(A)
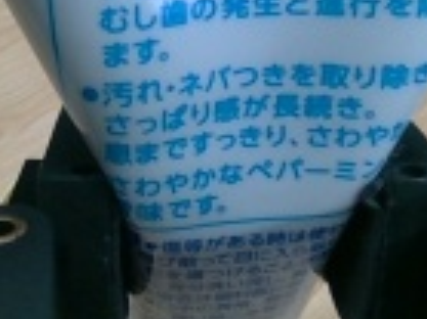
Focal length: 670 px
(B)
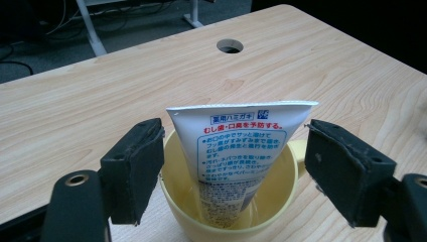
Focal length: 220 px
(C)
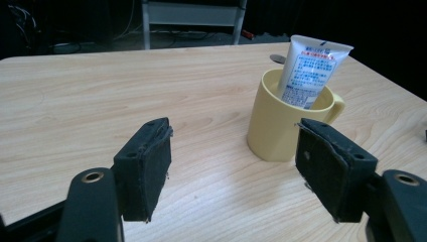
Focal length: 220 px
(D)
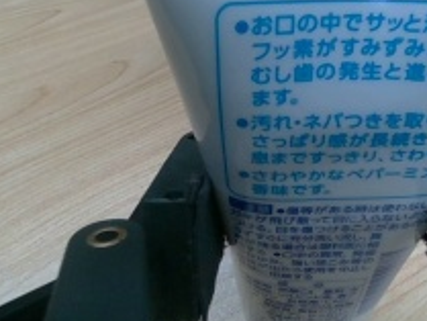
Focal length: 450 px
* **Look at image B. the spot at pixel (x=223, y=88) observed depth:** 0.329m
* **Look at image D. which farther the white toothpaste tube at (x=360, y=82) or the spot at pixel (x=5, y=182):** The spot at pixel (x=5, y=182)
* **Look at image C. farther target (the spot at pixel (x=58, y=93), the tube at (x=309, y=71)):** The spot at pixel (x=58, y=93)
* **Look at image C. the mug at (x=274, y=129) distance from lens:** 0.255m
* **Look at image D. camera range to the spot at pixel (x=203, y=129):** 0.063m
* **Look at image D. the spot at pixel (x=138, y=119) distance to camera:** 0.224m
